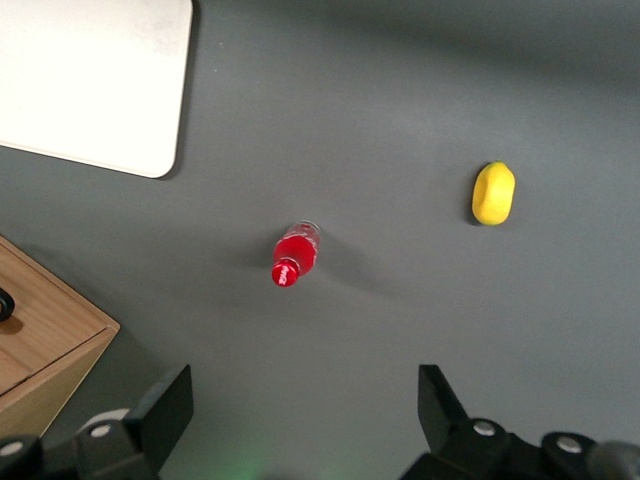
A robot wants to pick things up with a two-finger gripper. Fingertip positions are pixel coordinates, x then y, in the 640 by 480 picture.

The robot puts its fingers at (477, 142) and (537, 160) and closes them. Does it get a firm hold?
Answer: No

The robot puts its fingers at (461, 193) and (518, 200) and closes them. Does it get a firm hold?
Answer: Yes

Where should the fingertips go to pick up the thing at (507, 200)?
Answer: [[462, 182], [520, 202]]

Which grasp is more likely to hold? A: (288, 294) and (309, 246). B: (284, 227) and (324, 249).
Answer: A

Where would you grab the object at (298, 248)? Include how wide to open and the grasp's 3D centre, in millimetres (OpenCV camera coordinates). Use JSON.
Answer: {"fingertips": [[271, 251], [311, 273]], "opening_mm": 50, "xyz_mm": [-37, 24, 427]}

